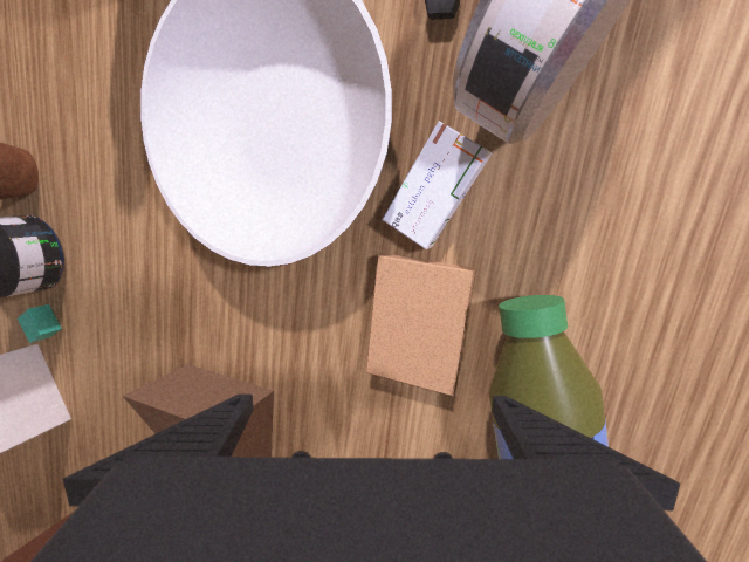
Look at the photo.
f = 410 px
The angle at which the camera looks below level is 66 degrees.
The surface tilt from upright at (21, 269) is 0 degrees.
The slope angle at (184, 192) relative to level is 60 degrees.
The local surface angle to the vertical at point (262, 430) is 0 degrees.
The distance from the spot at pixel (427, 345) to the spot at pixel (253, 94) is 18.9 cm.
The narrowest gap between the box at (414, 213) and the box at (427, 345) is 0.8 cm.
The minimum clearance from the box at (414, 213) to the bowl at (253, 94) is 1.5 cm.
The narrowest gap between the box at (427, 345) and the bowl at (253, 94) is 2.8 cm.
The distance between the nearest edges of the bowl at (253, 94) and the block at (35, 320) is 22.1 cm.
